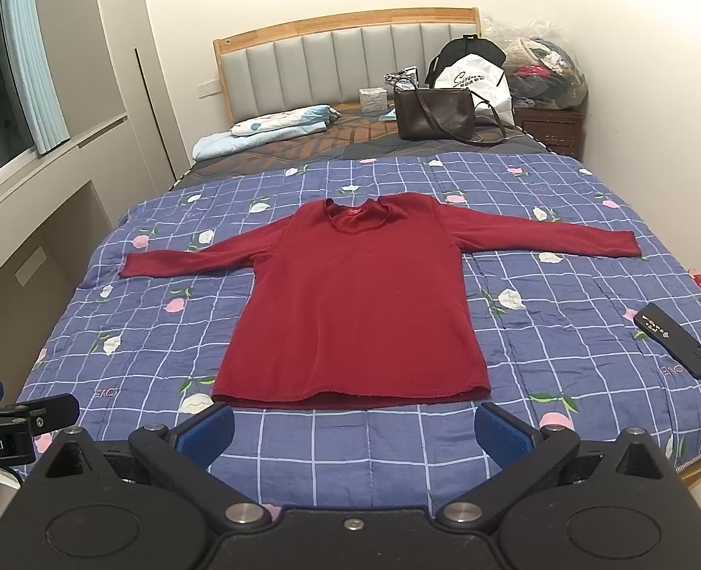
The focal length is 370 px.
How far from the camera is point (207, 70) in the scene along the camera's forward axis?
1.935 meters

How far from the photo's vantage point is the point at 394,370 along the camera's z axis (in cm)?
48.0

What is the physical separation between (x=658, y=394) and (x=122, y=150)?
2.170 metres

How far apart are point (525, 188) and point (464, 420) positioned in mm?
681

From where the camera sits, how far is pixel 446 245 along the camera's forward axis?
0.685m

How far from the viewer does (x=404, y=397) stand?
0.450 metres

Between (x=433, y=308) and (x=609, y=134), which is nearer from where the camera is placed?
(x=433, y=308)

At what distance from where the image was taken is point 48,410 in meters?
0.254

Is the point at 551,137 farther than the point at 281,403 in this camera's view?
Yes

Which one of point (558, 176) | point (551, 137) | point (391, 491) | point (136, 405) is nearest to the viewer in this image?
point (391, 491)

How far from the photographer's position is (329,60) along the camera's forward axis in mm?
1731

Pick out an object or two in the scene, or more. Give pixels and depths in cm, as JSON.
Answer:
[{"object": "brown handbag", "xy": [434, 115], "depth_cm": 124.5}, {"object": "black phone", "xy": [673, 338], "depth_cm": 43.1}, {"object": "hem", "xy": [349, 399], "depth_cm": 46.2}]

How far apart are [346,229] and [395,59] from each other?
1.455 metres

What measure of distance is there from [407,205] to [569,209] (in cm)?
39.4

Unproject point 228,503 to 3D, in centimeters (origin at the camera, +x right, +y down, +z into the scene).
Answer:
(-2.2, 3.9, 5.6)

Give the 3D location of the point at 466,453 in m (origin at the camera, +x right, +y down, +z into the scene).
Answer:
(0.133, 0.190, 0.380)

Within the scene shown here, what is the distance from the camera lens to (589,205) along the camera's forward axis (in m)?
0.762

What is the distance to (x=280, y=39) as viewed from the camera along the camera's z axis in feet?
5.543
